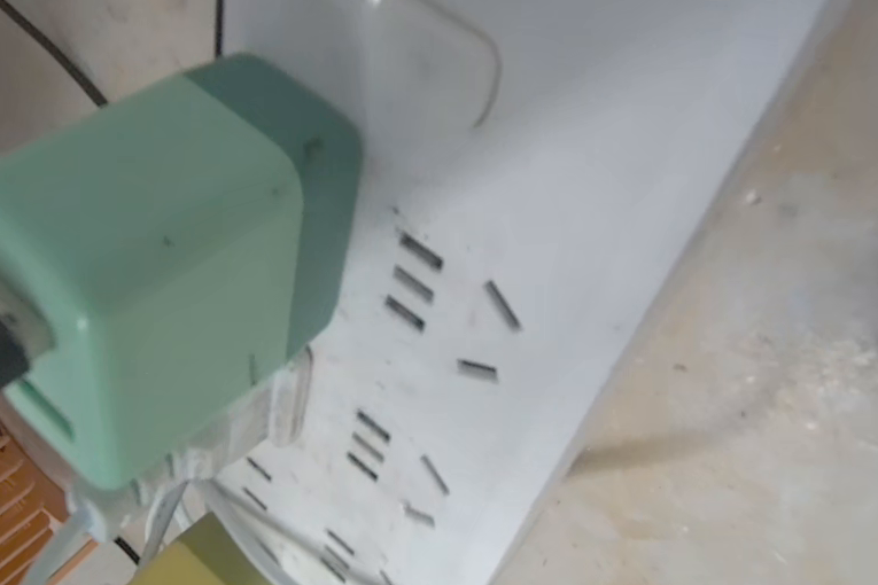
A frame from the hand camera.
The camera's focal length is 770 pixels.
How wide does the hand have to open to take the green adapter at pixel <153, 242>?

~1.7 in

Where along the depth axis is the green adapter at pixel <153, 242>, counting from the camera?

~3.4 in

